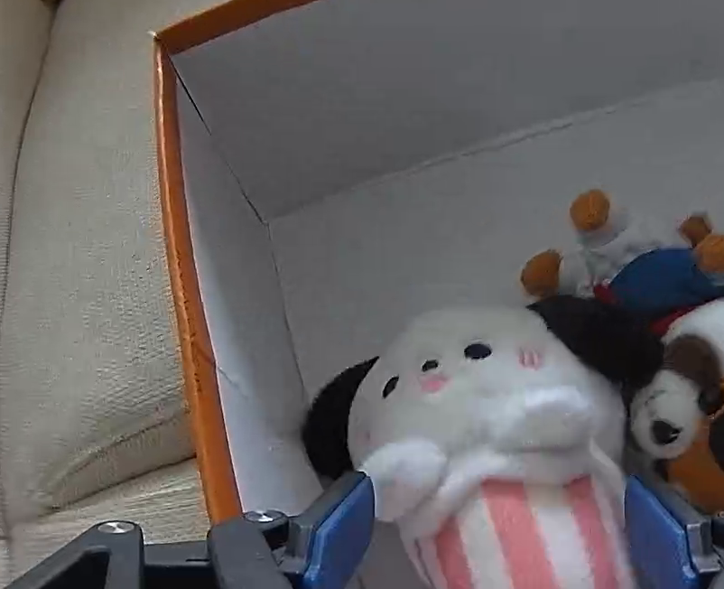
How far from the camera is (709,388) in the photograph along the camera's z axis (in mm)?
172

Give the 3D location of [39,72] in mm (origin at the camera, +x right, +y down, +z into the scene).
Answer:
(-281, -185, 499)

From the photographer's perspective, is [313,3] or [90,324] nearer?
[313,3]

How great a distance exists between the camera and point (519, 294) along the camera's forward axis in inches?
9.54

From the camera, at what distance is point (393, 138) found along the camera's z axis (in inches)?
10.82

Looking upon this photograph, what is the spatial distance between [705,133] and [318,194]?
17.0 cm

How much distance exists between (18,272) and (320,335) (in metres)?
0.224

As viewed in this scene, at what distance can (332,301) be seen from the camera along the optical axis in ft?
0.871

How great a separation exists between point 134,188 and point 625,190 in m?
0.253

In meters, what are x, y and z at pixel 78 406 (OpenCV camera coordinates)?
(-0.137, 0.050, 0.297)

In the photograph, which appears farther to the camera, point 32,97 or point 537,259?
point 32,97

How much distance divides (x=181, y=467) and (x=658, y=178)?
23.1cm

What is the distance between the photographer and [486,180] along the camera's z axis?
0.274 metres

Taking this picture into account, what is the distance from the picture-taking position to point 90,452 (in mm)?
285

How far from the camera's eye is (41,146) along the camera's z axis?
422 millimetres

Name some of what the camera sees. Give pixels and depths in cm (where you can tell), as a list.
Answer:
- orange box (176,230): 18.4 cm
- white striped plush (501,447)

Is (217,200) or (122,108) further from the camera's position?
(122,108)

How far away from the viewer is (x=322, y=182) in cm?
28.6
